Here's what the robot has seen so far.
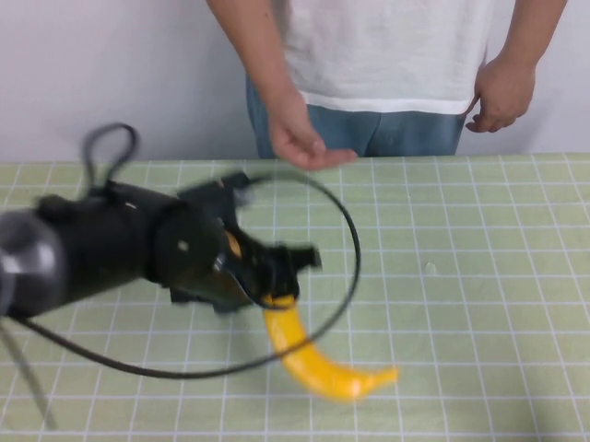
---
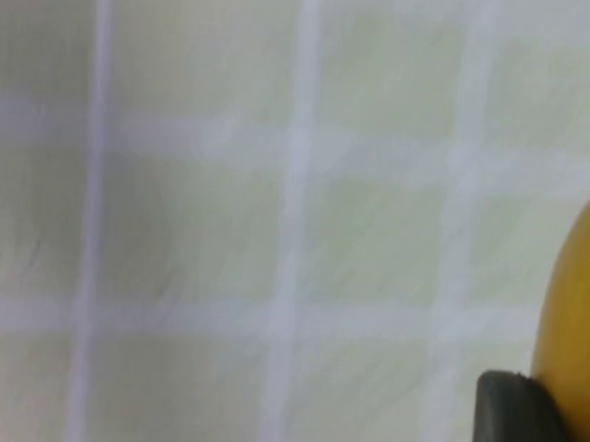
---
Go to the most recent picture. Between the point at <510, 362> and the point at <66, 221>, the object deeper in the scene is the point at <510, 362>.
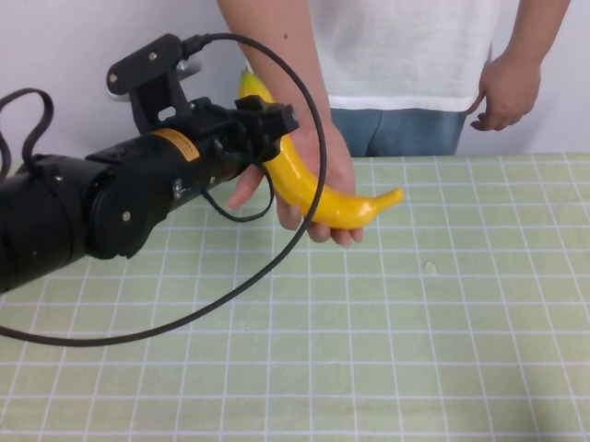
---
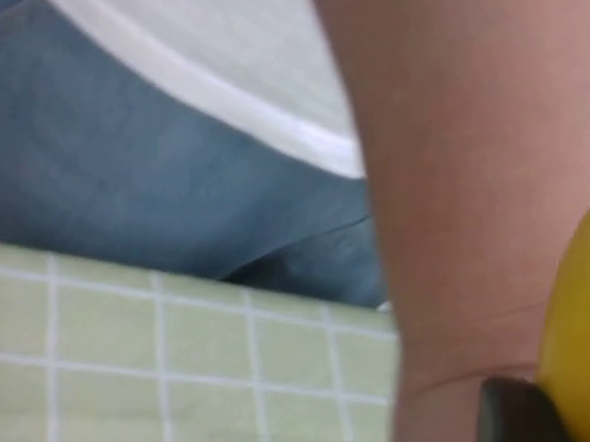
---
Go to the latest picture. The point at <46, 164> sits 0.451 metres from the camera.
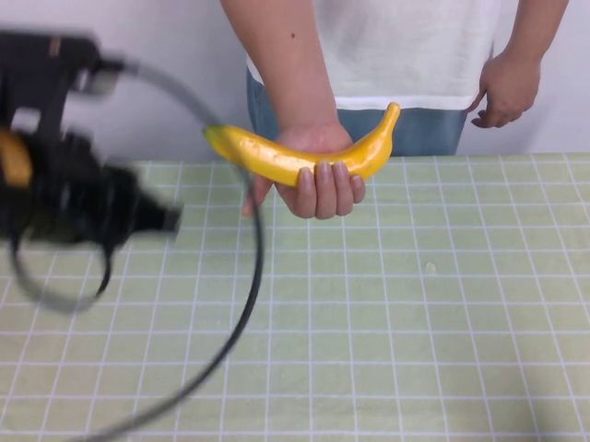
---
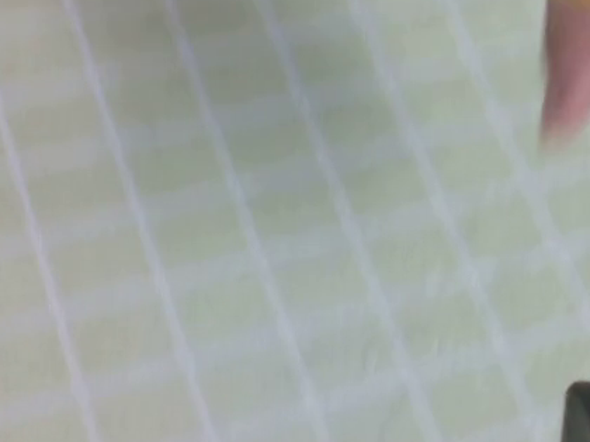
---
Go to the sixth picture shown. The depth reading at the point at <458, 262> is 0.428 metres.
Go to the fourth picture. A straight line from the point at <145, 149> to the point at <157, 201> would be 0.030 metres long.
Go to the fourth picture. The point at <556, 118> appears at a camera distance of 0.184 metres.
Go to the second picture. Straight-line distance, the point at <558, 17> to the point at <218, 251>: 0.117 metres.
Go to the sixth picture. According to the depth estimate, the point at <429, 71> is 0.472 metres from the camera.
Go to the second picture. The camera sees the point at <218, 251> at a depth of 0.211 metres.
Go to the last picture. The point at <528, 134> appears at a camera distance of 0.459 metres.
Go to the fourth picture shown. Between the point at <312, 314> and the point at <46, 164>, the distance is 0.159 metres.
